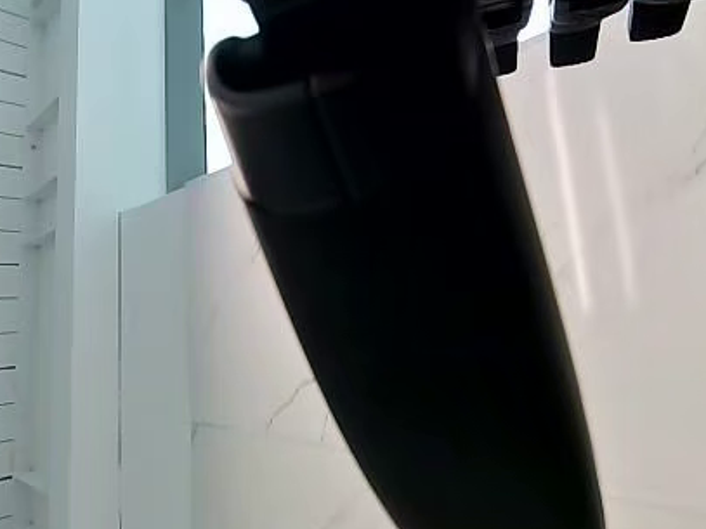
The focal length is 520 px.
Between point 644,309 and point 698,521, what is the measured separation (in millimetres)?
265

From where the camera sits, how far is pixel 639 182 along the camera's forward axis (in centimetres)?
73.7

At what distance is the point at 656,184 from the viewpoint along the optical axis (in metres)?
0.72

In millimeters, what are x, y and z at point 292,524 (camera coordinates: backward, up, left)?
(-1177, -552, 130)

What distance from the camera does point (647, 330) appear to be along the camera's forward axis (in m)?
0.73

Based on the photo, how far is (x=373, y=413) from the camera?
0.205ft

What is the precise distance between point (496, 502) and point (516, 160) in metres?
0.04

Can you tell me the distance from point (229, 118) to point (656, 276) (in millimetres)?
797

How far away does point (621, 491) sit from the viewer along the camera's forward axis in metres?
0.77

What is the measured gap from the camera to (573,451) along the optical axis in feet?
0.21

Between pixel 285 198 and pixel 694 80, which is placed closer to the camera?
pixel 285 198

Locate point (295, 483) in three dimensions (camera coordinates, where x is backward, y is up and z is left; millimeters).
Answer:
(-1168, -463, 122)

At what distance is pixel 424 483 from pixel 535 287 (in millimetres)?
28

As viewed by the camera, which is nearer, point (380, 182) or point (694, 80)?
point (380, 182)

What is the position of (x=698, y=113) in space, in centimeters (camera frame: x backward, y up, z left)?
(-68.1, 20.0, -45.6)

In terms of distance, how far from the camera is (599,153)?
30.54 inches

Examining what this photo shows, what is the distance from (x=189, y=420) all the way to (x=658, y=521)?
1.18 meters

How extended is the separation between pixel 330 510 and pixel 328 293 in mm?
1137

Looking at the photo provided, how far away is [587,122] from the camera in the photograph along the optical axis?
789 mm

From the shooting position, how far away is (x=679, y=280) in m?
0.70

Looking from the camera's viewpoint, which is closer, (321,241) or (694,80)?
(321,241)
